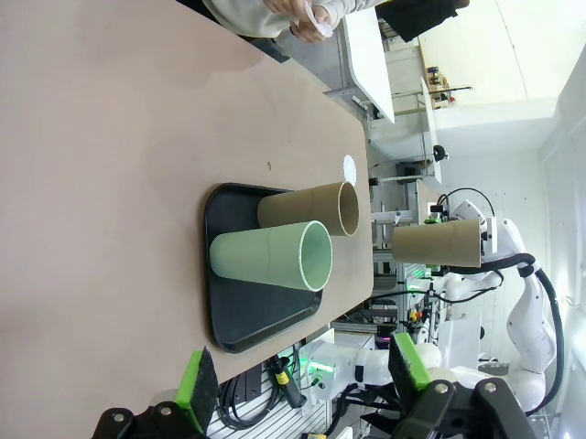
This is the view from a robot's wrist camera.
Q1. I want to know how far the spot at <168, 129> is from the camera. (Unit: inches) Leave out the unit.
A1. 16.2

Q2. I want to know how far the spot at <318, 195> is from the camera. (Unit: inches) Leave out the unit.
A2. 19.6

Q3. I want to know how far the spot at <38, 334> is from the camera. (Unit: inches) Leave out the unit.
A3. 9.7

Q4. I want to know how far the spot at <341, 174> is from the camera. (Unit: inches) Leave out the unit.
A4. 35.4

